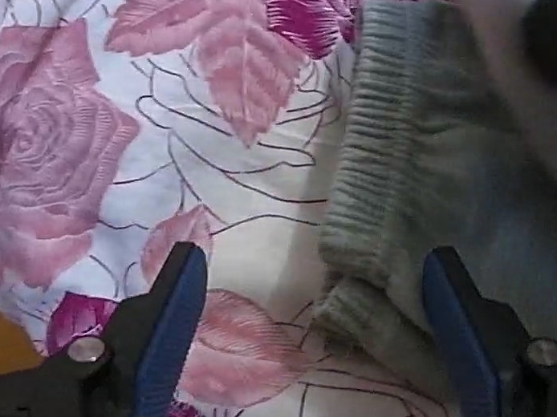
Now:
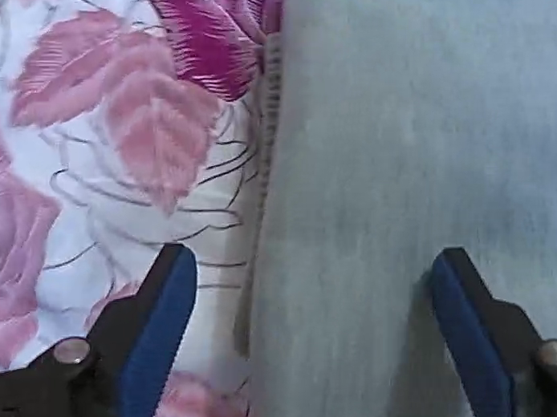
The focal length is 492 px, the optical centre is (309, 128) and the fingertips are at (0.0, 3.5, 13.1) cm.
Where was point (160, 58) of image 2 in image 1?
[255, 10]
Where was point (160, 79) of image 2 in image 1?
[253, 28]
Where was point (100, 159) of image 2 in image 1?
[188, 88]
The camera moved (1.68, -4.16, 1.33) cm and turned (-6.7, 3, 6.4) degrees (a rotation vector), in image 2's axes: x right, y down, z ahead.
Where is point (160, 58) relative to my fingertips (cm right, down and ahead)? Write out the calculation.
In image 1: (255, 10)
Lens distortion: small
Without the rotation = (255, 10) rotated by (6.7, -3, -6.4) degrees = (210, -45)
Shift in y = -45 - 58 = -103 px
Pixels from centre = -45 - 128 = -173 px
Depth = (focal length * move down - pixels from centre * move ahead) / shift = (492 * (-4.16) - (-173) * 1.33) / (-103) = (-2046.72 - (-230.09)) / (-103) = -1816.63 / (-103) = 17.6 cm
Right of the camera ≈ -5.6 cm
Down from the camera ≈ -2.6 cm
Offset = (right, down, depth) - fingertips = (-5.6, -2.6, 17.6) - (0.0, 3.5, 13.1) = (-5.6, -6.1, 4.5) cm
Between the fingers? no
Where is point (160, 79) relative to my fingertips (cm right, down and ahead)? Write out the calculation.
In image 1: (253, 28)
Lens distortion: small
Without the rotation = (253, 28) rotated by (6.7, -3, -6.4) degrees = (210, -26)
Shift in y = -26 - 79 = -105 px
Pixels from centre = -26 - 128 = -154 px
Depth = (focal length * move down - pixels from centre * move ahead) / shift = (492 * (-4.16) - (-154) * 1.33) / (-105) = (-2046.72 - (-204.82)) / (-105) = -1841.9 / (-105) = 17.5 cm
Right of the camera ≈ -5.5 cm
Down from the camera ≈ -1.8 cm
Offset = (right, down, depth) - fingertips = (-5.5, -1.8, 17.5) - (0.0, 3.5, 13.1) = (-5.5, -5.3, 4.4) cm
Between the fingers? no
